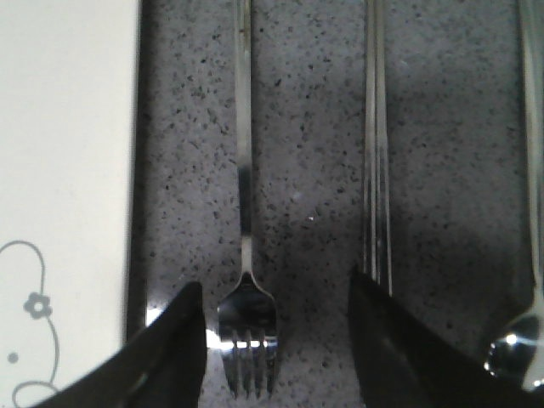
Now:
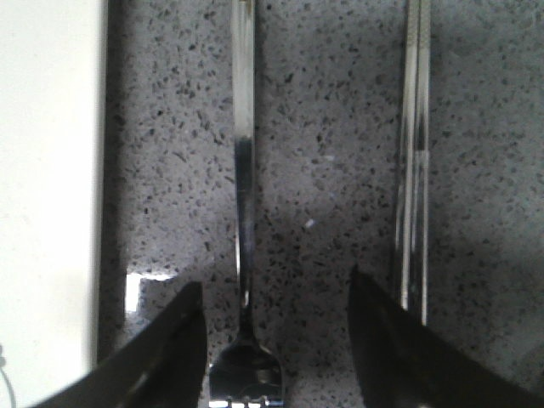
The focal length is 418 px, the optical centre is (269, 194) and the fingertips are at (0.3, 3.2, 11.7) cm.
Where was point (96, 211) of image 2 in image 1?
[129, 192]
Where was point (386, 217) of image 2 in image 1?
[357, 189]
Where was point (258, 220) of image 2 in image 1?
[256, 193]
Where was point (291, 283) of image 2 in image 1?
[283, 244]
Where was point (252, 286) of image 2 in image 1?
[252, 245]
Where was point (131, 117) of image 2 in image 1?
[156, 114]
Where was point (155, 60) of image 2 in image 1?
[174, 71]
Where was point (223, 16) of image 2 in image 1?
[226, 37]
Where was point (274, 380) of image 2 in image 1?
[271, 318]
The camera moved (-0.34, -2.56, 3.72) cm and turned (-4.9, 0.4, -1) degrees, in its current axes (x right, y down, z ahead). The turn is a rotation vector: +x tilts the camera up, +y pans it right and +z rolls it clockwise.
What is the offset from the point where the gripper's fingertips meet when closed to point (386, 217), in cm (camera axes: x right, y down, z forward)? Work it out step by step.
Match in image 1: (357, 189)
Lens distortion: small
Corrected for the turn = (357, 189) rotated by (4.9, -0.4, 1) degrees = (355, 155)
Parallax in y = 155 - 217 = -62 px
Pixels from centre = 155 - 194 = -39 px
Depth = (focal length · move down - pixels from centre · move ahead) / parallax = (418 · (-2.56) - (-39) · 3.72) / (-62) = (-1070.08 - (-145.08)) / (-62) = -925 / (-62) = 14.9 cm
Right of the camera = (x - centre x) · depth / focal length = (386 - 269) · 14.9 / 418 = 4.2 cm
Down from the camera = (y - centre y) · depth / focal length = (217 - 194) · 14.9 / 418 = 0.8 cm
Offset = (right, down, depth) - fingertips = (4.2, 0.8, 14.9) - (0.3, 3.2, 11.7) = (3.9, -2.4, 3.2) cm
If I closed now, would that point be between the fingertips? no
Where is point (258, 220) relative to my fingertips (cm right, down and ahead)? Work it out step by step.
Match in image 1: (256, 193)
Lens distortion: small
Corrected for the turn = (256, 193) rotated by (4.9, -0.4, 1) degrees = (253, 157)
Parallax in y = 157 - 220 = -63 px
Pixels from centre = 157 - 194 = -37 px
Depth = (focal length · move down - pixels from centre · move ahead) / parallax = (418 · (-2.56) - (-37) · 3.72) / (-63) = (-1070.08 - (-137.64)) / (-63) = -932.44 / (-63) = 14.8 cm
Right of the camera = (x - centre x) · depth / focal length = (258 - 269) · 14.8 / 418 = -0.4 cm
Down from the camera = (y - centre y) · depth / focal length = (220 - 194) · 14.8 / 418 = 0.9 cm
Offset = (right, down, depth) - fingertips = (-0.4, 0.9, 14.8) - (0.3, 3.2, 11.7) = (-0.7, -2.3, 3.1) cm
If I closed now, would that point be between the fingertips? no
